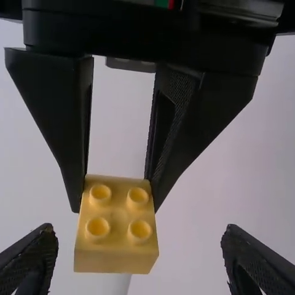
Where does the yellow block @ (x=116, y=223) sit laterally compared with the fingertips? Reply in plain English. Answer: I'd say 0.8 cm left.
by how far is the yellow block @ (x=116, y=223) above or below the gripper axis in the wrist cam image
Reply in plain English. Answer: Looks like 0.6 cm up.
